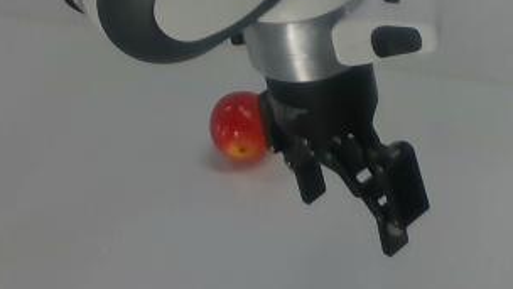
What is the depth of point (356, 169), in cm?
72.1
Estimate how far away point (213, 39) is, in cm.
59.0
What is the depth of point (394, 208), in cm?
70.2
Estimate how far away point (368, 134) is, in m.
0.705
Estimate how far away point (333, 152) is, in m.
0.718
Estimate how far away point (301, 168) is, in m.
0.797
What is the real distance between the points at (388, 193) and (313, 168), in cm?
12.1
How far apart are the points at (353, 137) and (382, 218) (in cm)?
6.7
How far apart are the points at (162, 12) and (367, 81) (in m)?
0.179
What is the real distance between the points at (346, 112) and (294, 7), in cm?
9.5
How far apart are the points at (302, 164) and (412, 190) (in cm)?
12.1
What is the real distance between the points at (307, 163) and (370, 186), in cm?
8.9
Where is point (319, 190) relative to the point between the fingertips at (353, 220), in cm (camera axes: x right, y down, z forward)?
-2.5, -2.1, 3.0
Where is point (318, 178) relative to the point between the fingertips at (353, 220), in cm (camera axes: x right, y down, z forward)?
-2.7, -3.1, 2.3
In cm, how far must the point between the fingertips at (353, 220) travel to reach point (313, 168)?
5.2
